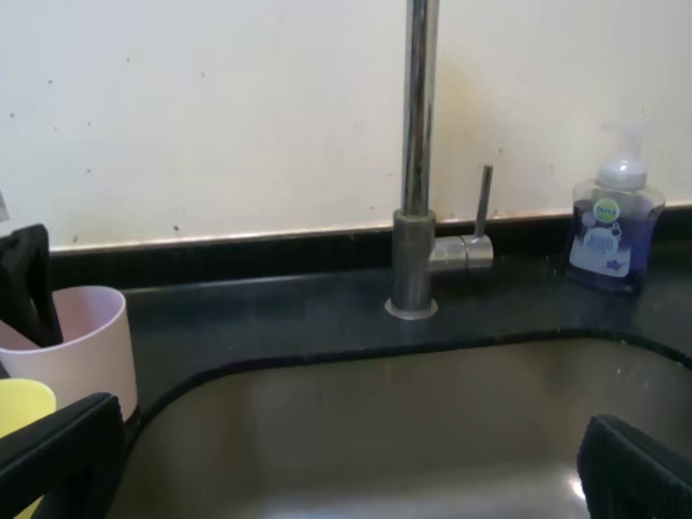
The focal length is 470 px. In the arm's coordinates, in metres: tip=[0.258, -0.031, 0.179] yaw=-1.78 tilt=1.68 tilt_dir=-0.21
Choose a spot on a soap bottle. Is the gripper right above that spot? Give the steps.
Soap bottle: at (613, 224)
Going straight down, the gripper lands: below the image
Gap right in the image ≈ 0.184 m
Gap up in the image ≈ 0.290 m
Image right, in the arm's axes = (cos(yaw), sin(yaw)) = (cos(-1.78), sin(-1.78)) = (-0.208, -0.978)
Image up, in the arm's axes = (-sin(yaw), cos(yaw)) = (0.978, -0.208)
Move = gap right × image right + gap up × image up = 0.184 × (-0.208, -0.978) + 0.290 × (0.978, -0.208) = (0.245, -0.240) m
New position = tip + move = (0.258, -0.031) + (0.245, -0.240) = (0.503, -0.271) m
Length of the move = √(0.245² + (-0.240)²) = 0.343 m
Lined up (within 0.02 m)? 0.343 ≥ 0.02, so no
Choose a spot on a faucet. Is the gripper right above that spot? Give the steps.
Faucet: at (418, 173)
Going straight down, the gripper lands: below the image
Gap right in the image ≈ 0.026 m
Gap up in the image ≈ 0.266 m
Image right, in the arm's axes = (cos(yaw), sin(yaw)) = (cos(-1.78), sin(-1.78)) = (-0.208, -0.978)
Image up, in the arm's axes = (-sin(yaw), cos(yaw)) = (0.978, -0.208)
Move = gap right × image right + gap up × image up = 0.026 × (-0.208, -0.978) + 0.266 × (0.978, -0.208) = (0.255, -0.081) m
New position = tip + move = (0.258, -0.031) + (0.255, -0.081) = (0.513, -0.112) m
Length of the move = √(0.255² + (-0.081)²) = 0.268 m
Lined up (within 0.02 m)? 0.268 ≥ 0.02, so no
